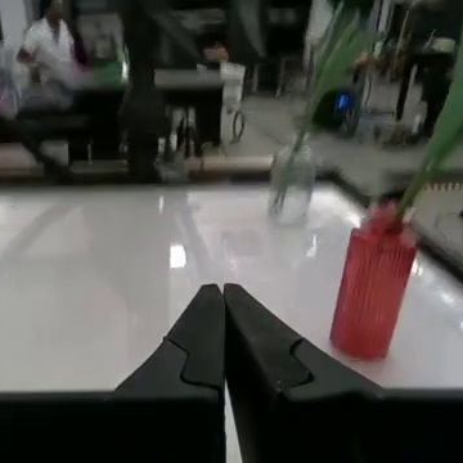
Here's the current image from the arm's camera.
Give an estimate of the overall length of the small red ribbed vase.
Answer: Roughly 13.8 centimetres.
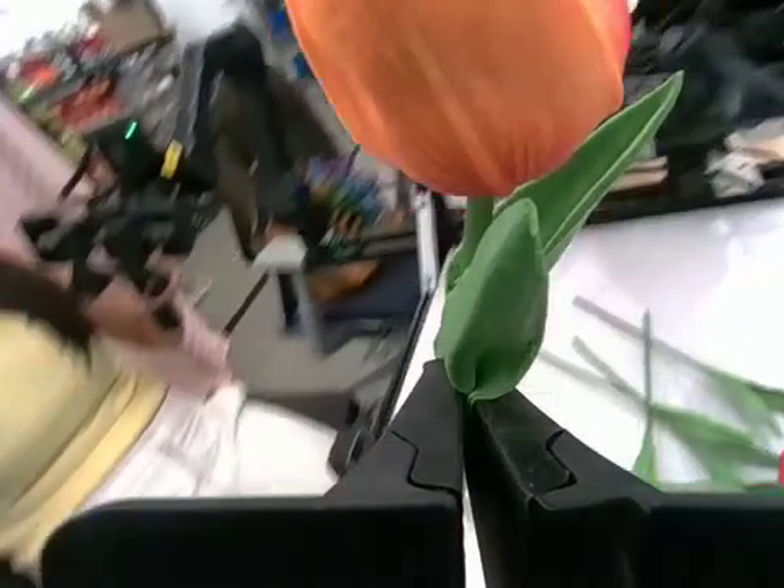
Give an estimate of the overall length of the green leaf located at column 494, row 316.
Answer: Roughly 3.4 centimetres.
